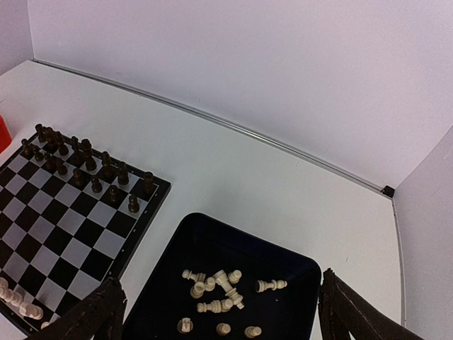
How far ahead of your fingertips is the dark blue tray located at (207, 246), counting only the way the gripper faces in inches? Leave out the unit.
7.0
The board located at (68, 239) left of the gripper?
yep
Lateral offset, tool tip to the dark blue tray in inches?
left: 0.7
If I'm looking through this camera, how far away is the board located at (68, 239) in inches? Leave out the unit.
10.2
